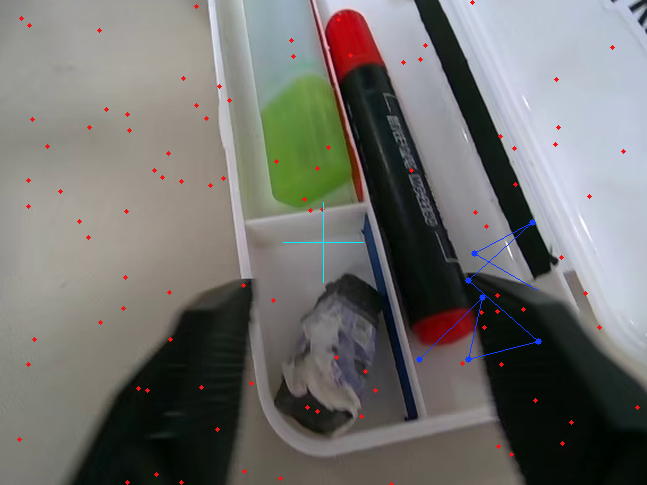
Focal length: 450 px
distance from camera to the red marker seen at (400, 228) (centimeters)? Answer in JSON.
{"answer_cm": 12.5}
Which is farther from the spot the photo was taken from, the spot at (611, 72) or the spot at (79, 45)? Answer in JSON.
{"answer": "spot at (79, 45)"}
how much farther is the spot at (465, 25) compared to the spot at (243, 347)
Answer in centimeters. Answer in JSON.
{"answer_cm": 6.1}
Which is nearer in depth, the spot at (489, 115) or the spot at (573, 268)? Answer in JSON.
{"answer": "spot at (573, 268)"}
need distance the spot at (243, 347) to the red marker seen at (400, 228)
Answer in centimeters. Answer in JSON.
{"answer_cm": 5.5}
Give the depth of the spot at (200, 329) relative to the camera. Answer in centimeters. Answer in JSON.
{"answer_cm": 7.8}
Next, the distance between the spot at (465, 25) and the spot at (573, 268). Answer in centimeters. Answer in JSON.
{"answer_cm": 9.3}
